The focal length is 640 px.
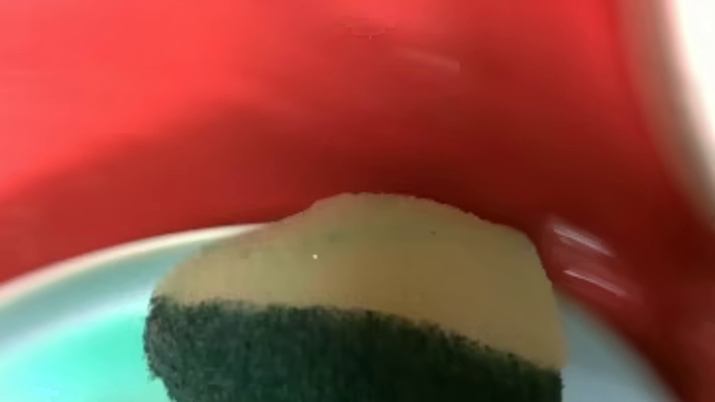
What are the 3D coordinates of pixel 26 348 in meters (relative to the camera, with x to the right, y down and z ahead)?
(-0.054, 0.024, 0.100)

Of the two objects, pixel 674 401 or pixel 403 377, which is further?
pixel 674 401

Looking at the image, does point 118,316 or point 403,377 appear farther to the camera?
point 118,316

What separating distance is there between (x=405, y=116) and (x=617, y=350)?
0.072 metres

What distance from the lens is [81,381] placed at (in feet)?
0.336

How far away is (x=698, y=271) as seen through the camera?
0.507 ft

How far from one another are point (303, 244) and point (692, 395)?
0.393ft

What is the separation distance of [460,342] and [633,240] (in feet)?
0.275

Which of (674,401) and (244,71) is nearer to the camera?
(244,71)

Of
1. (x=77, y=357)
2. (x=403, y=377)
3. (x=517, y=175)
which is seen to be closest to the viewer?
(x=403, y=377)

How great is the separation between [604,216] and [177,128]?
94 mm

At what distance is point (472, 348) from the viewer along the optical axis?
8.1cm

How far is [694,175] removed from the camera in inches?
5.93

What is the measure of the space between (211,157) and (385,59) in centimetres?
3.9

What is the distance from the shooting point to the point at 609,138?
14.5 cm

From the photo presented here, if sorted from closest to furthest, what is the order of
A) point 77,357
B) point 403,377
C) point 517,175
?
1. point 403,377
2. point 77,357
3. point 517,175

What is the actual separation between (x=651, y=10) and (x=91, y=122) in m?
0.122

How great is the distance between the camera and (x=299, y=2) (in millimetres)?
119

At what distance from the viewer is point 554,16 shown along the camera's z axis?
139 mm

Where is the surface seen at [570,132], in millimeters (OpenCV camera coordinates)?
(46, -15, 141)

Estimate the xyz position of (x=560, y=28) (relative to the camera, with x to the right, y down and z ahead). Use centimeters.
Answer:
(4.3, -3.7, 14.0)

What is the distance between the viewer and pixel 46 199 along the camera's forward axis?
0.103m

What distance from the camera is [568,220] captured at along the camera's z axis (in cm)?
14.1
